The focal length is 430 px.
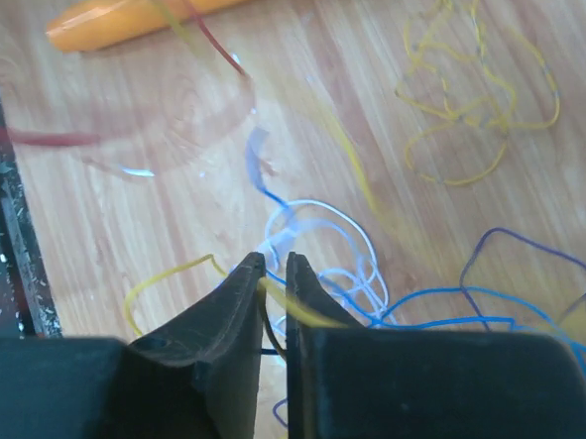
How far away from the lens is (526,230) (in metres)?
0.214

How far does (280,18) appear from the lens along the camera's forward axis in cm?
26.3

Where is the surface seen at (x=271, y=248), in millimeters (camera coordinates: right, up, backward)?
(-14, -18, -263)

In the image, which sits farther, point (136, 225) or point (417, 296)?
point (136, 225)

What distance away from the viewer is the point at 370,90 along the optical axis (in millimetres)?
242

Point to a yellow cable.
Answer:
(160, 275)

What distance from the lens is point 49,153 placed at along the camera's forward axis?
333mm

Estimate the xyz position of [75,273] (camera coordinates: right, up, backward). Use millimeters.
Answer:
(-165, -41, -321)

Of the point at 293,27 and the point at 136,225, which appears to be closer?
the point at 293,27

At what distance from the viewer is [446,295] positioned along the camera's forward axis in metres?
0.227

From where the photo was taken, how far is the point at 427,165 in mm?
231

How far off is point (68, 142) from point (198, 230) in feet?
0.449

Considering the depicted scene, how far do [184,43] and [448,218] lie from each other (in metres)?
0.206

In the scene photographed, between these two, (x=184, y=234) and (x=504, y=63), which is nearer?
(x=504, y=63)

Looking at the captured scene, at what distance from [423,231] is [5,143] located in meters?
0.342

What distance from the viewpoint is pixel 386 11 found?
239 mm

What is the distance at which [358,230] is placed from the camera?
24.4 cm

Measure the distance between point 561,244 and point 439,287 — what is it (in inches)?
2.43
